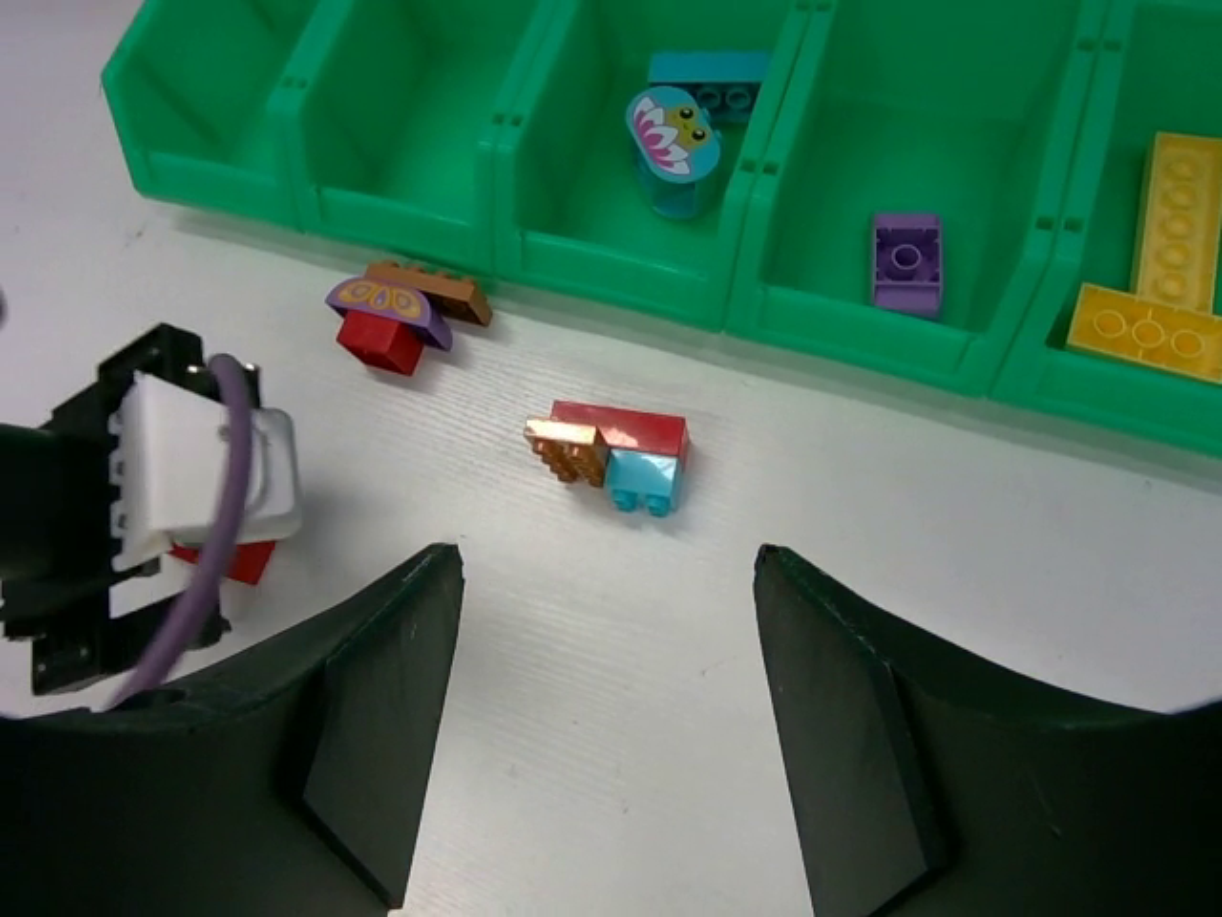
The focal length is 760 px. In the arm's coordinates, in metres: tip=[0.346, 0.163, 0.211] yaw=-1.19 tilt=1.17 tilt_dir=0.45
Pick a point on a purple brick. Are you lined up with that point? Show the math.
Purple brick: at (904, 262)
Spot straight below the gripper: (682, 636)
Offset right in the image ≈ 0.114 m
Offset up in the image ≈ 0.175 m
Image right, in the arm's axes = (cos(yaw), sin(yaw)) = (cos(-1.19), sin(-1.19)) = (0.372, -0.928)
Image up, in the arm's axes = (-sin(yaw), cos(yaw)) = (0.928, 0.372)
Move = offset right × image right + offset up × image up = 0.114 × (0.372, -0.928) + 0.175 × (0.928, 0.372) = (0.205, -0.041) m
Goal = tip + move = (0.346, 0.163) + (0.205, -0.041) = (0.551, 0.122) m
Length of the move = √(0.205² + (-0.041)²) = 0.209 m
Lined up (within 0.02 m)? 0.209 ≥ 0.02, so no
